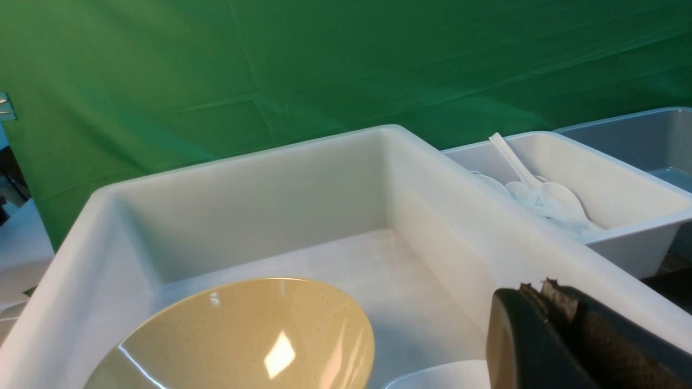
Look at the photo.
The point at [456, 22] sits 674 millimeters from the camera.
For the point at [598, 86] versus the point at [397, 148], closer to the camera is the point at [397, 148].
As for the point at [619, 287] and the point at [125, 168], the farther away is the point at [125, 168].
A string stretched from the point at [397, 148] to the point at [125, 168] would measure 381 millimeters.
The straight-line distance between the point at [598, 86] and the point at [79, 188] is 774 millimeters.
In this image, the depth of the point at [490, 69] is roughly 707 millimeters.
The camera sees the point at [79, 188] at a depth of 692 millimeters.
